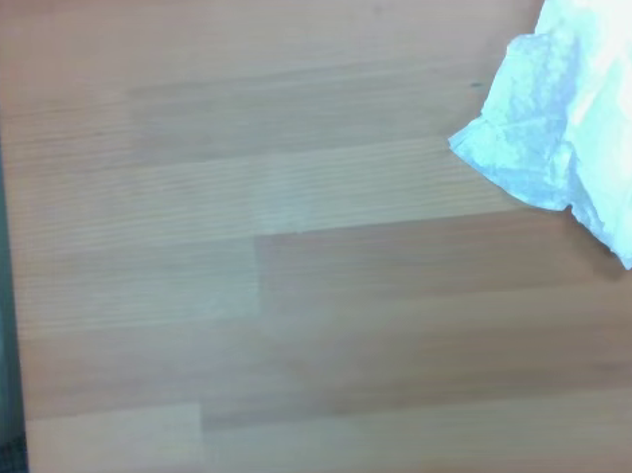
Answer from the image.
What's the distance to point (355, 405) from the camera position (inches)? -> The depth is 16.9 inches.
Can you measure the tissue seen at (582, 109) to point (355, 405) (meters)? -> Looks like 0.196 meters.
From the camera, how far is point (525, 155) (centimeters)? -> 42.6 centimeters, roughly.
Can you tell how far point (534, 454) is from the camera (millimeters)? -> Roughly 424 millimeters.
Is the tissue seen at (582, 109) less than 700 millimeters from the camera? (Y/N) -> Y
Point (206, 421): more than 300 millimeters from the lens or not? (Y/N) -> Y
